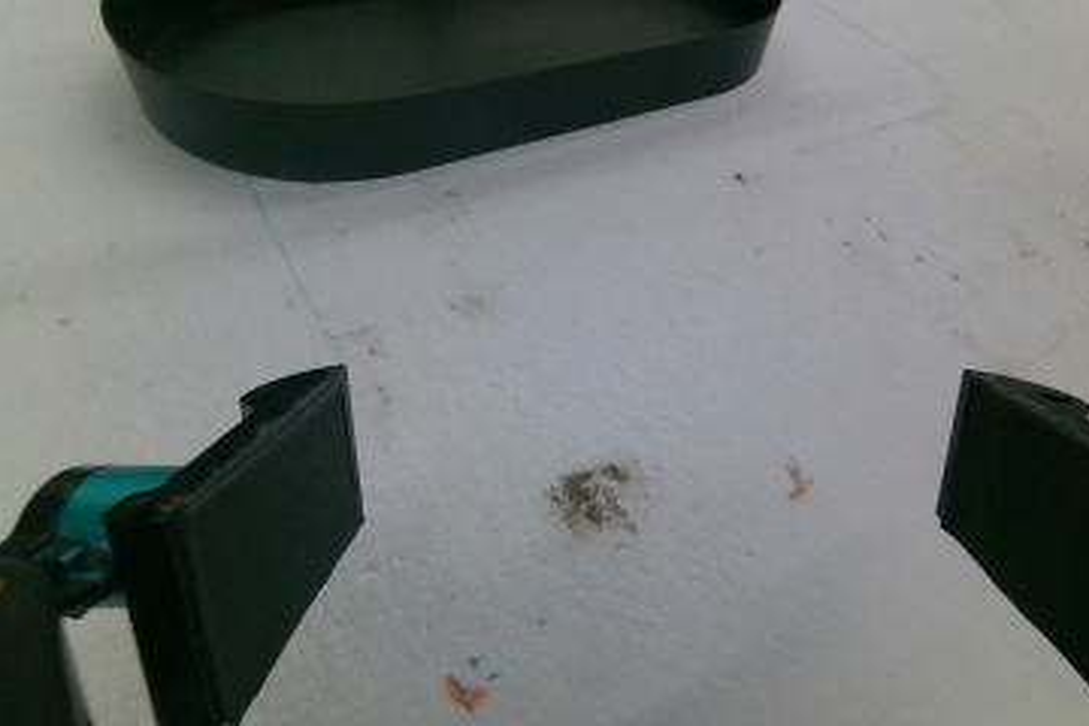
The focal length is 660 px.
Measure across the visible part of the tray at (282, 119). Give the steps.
Physical size ≈ 23.1 cm
Edge pixels: (137, 90), (718, 90)
Size in pixels = 718 - 137 = 581 px
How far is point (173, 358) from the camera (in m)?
0.18
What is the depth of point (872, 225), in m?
0.26
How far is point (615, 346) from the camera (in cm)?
20.3
